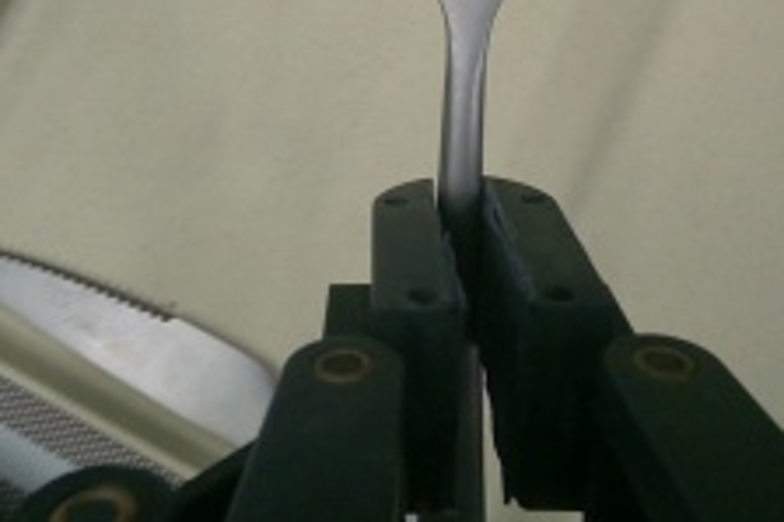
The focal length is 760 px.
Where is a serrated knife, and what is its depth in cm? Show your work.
Location: (89, 310)
Edge pixels: (77, 353), (108, 290)
Apparent size = sqrt((108 - 77)^2 + (353 - 290)^2) = 70 px
True size ≈ 1.7 cm
Distance from the camera = focal length * true size / apparent size = 760 * 1.7 / 70 = 18.5 cm
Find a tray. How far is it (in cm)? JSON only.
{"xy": [778, 120], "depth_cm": 19.2}
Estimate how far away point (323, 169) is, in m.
0.19
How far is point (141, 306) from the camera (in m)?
0.19
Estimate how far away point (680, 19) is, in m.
0.20
